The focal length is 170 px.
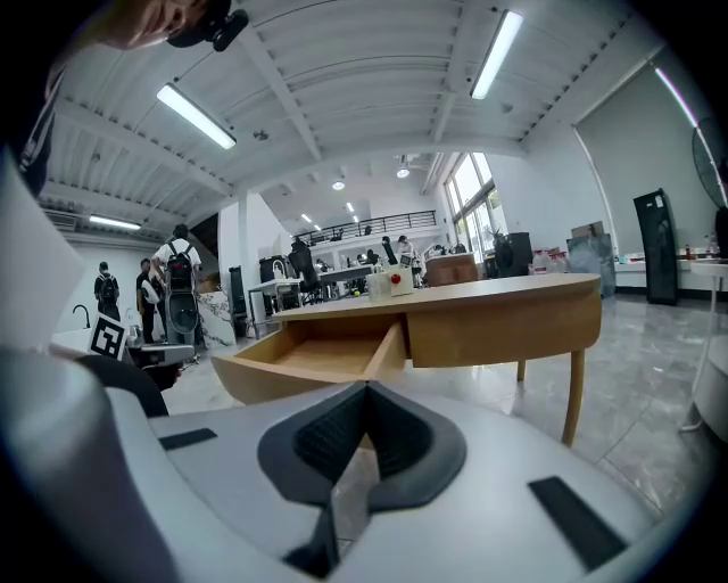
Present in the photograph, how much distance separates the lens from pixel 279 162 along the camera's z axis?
2.37 m

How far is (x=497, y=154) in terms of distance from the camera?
2.27 metres

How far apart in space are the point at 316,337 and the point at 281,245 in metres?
4.02

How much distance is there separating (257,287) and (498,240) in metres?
4.37

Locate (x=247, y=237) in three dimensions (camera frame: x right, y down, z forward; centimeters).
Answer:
(-203.3, -96.5, 250.3)

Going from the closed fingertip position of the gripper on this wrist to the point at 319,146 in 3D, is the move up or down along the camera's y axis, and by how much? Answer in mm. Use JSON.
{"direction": "up", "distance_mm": 2436}

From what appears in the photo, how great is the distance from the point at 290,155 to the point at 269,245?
8.757ft

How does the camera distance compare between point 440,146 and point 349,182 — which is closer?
point 440,146

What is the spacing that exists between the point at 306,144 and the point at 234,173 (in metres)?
1.52

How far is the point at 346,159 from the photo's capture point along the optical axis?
93.95 inches

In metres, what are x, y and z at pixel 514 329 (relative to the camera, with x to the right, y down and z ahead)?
(0.259, 0.062, 0.243)

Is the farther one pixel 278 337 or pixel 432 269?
pixel 432 269

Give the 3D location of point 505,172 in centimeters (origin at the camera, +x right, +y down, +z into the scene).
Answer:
(323.3, -283.6, 284.4)

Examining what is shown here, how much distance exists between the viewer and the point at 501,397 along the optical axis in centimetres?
52.5

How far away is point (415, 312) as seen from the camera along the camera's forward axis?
1.008 ft

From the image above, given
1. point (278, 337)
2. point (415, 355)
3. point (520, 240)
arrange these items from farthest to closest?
point (520, 240), point (278, 337), point (415, 355)

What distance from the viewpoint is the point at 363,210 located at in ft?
20.46

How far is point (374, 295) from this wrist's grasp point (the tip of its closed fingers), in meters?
0.37

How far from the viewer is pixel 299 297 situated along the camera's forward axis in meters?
2.47

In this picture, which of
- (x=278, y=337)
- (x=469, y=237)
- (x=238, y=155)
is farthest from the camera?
(x=469, y=237)

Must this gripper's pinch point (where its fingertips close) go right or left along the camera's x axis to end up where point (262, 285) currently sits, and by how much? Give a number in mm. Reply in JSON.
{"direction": "left", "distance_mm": 1436}

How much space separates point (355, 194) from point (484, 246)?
5.05m

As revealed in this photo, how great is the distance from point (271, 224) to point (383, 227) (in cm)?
394.5

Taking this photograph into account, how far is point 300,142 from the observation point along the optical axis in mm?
2076

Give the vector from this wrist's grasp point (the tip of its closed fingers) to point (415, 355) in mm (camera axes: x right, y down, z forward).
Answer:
(103, 69, 215)

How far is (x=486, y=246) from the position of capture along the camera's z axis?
15.774 ft
